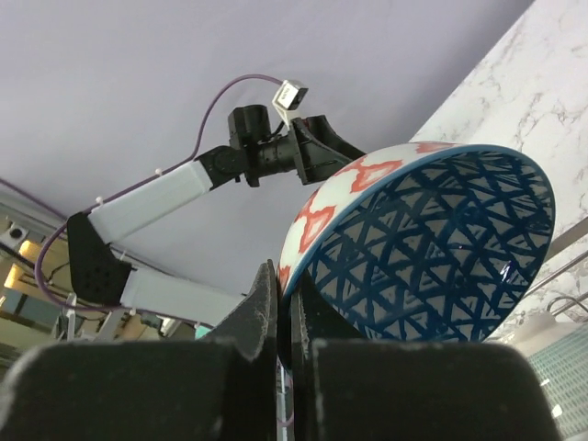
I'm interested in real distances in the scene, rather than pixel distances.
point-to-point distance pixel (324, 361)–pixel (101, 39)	784mm
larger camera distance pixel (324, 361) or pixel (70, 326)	pixel (70, 326)
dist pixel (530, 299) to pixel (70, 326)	736mm
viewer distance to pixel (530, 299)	374mm
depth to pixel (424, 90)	738mm
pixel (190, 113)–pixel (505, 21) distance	636mm
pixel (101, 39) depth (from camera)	646mm
